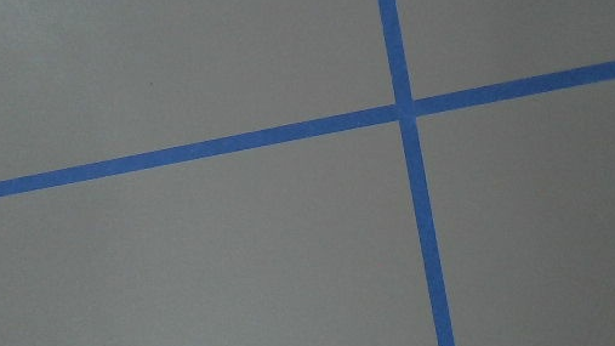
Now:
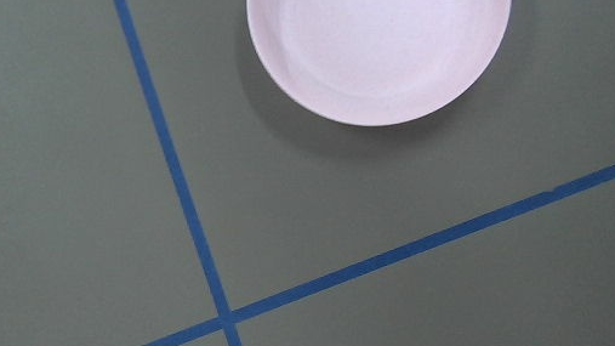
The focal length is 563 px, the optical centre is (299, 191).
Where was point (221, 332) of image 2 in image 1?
[396, 123]
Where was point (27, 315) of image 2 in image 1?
[146, 63]
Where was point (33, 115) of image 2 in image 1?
out of view
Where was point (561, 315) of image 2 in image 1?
out of view
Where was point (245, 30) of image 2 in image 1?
out of view
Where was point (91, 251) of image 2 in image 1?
out of view
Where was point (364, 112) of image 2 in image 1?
out of view
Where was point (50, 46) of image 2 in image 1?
out of view
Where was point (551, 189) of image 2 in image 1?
out of view
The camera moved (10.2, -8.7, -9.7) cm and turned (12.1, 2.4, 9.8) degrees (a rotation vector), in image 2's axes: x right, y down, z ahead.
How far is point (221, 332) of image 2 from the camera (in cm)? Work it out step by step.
Same point in image 1: (396, 123)
Lens distortion: small
Without the rotation = (396, 123) rotated by (-12.1, -2.4, -9.8) degrees = (369, 228)
Disparity in x = 369 - 221 = 148 px
Pixels from centre = 369 - 299 = 70 px
Depth = (focal length · move right - pixels from centre · move ahead) / disparity = (563 · 10.2 - 70 · (-9.7)) / 148 = (5742.6 - (-679)) / 148 = 6421.6 / 148 = 43.4 cm
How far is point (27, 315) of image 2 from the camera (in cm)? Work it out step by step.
Same point in image 1: (146, 63)
Lens distortion: small
Without the rotation = (146, 63) rotated by (-12.1, -2.4, -9.8) degrees = (114, 212)
Disparity in y = 212 - 315 = -103 px
Pixels from centre = 212 - 191 = 21 px
Depth = (focal length · move down - pixels from centre · move ahead) / disparity = (563 · (-8.7) - 21 · (-9.7)) / (-103) = (-4898.1 - (-203.7)) / (-103) = -4694.4 / (-103) = 45.6 cm
